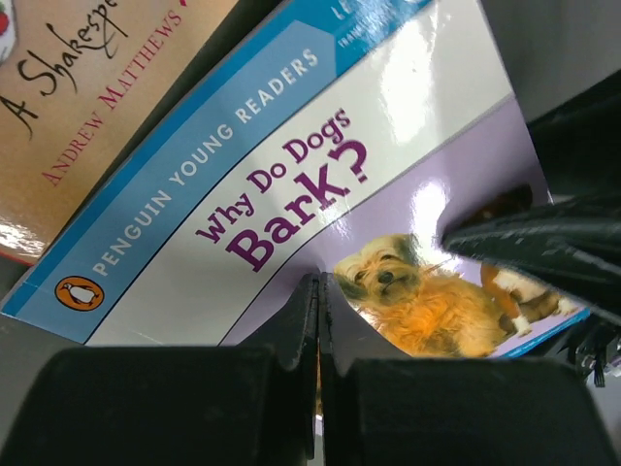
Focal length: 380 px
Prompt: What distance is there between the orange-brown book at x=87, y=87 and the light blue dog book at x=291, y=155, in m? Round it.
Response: 0.06 metres

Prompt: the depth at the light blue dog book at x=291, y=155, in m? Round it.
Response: 0.12 metres

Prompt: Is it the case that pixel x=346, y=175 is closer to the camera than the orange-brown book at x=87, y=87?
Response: no

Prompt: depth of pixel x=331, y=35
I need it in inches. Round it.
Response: 4 inches

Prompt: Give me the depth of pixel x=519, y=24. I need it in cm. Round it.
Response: 16 centimetres

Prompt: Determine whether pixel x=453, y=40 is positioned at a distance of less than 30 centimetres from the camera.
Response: yes

